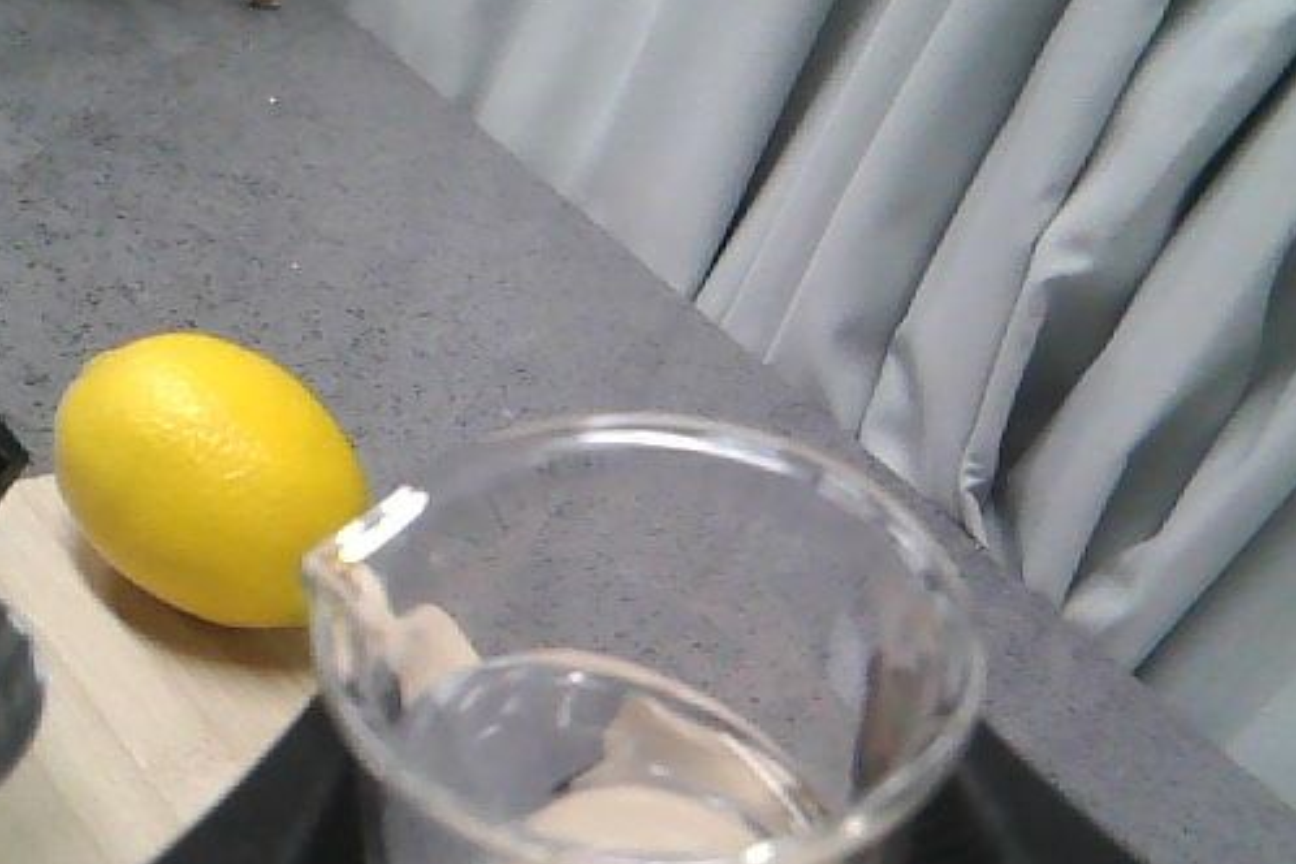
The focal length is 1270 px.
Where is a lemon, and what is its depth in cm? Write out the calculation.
Position in the image: (204, 472)
Opposite edges: (141, 585), (265, 359)
Apparent size = sqrt((265 - 141)^2 + (585 - 359)^2) = 258 px
True size: about 6.3 cm
Depth = focal length * true size / apparent size = 1270 * 6.3 / 258 = 31.0 cm
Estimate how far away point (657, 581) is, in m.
0.119
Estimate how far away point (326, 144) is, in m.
0.648
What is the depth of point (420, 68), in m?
0.791
